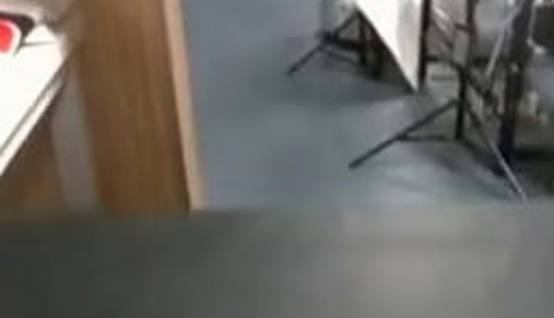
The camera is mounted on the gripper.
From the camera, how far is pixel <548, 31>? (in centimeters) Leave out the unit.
371.0

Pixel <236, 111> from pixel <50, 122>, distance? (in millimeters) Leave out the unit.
1909

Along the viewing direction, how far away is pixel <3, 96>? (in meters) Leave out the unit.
0.734

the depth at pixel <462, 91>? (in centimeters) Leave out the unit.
223.2

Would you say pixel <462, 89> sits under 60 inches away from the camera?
nope

